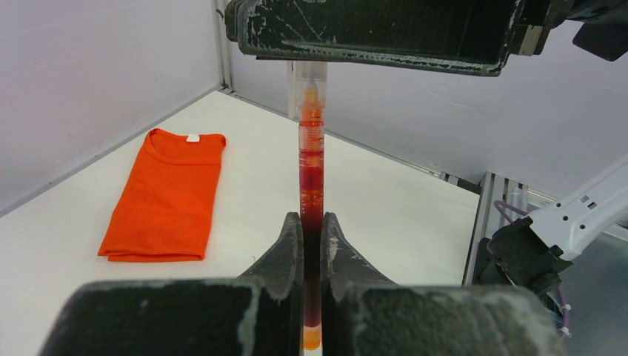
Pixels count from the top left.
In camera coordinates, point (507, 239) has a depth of 42.8 cm.
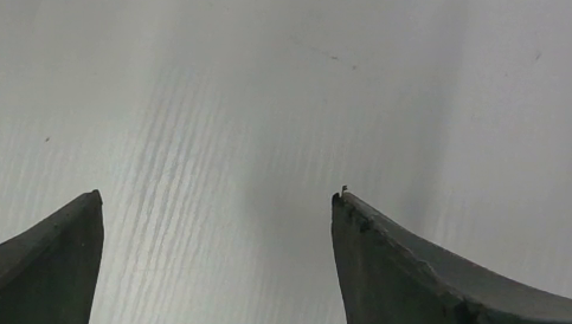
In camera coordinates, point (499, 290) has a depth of 8.4 cm.
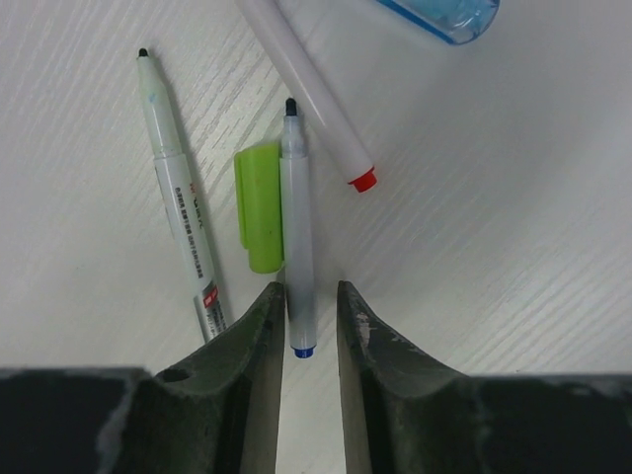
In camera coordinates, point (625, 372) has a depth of 15.9 cm.
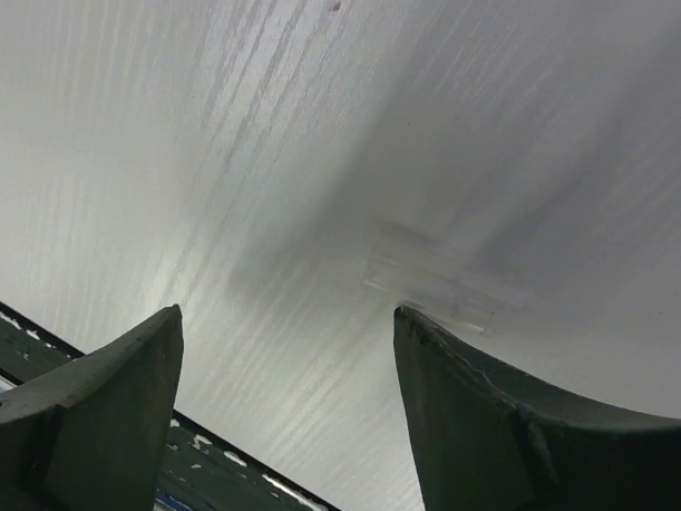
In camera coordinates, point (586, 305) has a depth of 13.8 cm.
